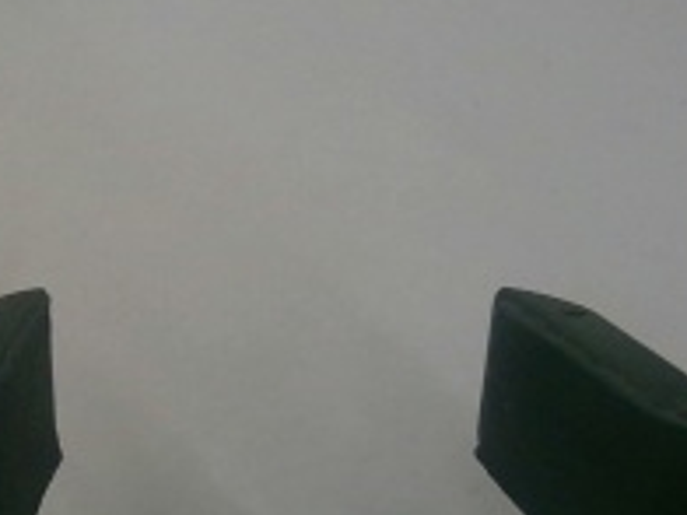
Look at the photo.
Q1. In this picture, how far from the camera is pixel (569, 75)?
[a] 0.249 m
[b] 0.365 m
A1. a

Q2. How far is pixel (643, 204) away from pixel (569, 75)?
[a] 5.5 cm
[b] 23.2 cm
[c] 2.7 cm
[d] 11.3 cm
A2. a

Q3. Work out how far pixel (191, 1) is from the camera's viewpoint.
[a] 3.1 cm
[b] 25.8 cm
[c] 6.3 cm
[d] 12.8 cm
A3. b

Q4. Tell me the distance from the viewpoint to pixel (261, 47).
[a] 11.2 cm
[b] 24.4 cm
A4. b

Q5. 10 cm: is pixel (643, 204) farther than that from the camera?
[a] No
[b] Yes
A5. b

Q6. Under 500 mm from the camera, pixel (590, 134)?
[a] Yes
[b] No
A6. a

